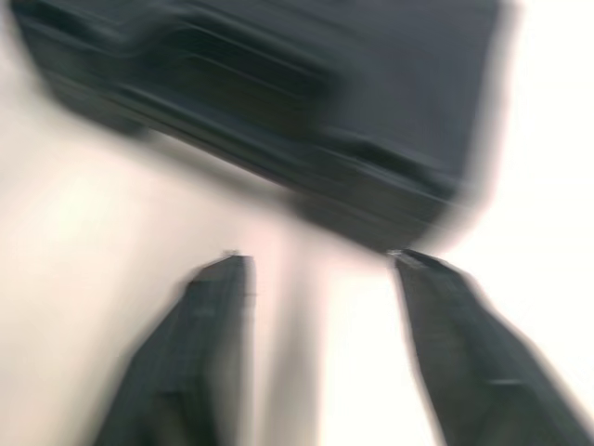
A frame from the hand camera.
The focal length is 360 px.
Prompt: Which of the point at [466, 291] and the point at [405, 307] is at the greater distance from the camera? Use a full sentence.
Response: From the camera's viewpoint, the farther of the point at [466, 291] and the point at [405, 307] is the point at [405, 307].

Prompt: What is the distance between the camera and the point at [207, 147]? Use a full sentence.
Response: The distance between the lens and the point at [207, 147] is 6.5 inches.

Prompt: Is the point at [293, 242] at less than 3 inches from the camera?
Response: No.

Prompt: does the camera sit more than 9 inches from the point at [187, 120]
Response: No.

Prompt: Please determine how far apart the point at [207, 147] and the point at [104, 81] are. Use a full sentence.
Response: Measured point to point, the point at [207, 147] and the point at [104, 81] are 2.0 inches apart.

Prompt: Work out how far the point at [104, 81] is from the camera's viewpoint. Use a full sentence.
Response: The z-distance from the camera to the point at [104, 81] is 6.2 inches.

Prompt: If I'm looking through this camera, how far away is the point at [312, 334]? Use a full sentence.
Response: The distance from the camera to the point at [312, 334] comes out to 6.1 inches.

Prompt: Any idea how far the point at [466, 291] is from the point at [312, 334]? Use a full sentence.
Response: As the crow flies, the point at [466, 291] to the point at [312, 334] is 3.6 inches.

